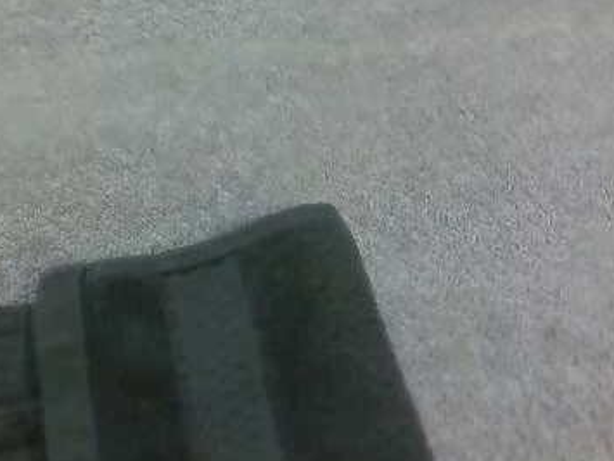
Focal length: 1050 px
The actual distance between point column 485, row 54 and point column 47, row 111 is close to 16.6 cm.
The vector from point column 179, row 19 to point column 220, row 258 has a length of 11.4 cm.
The estimated depth of point column 485, row 54 from the camera is 39.5 cm.
Point column 220, row 258 is at a depth of 35.3 cm.
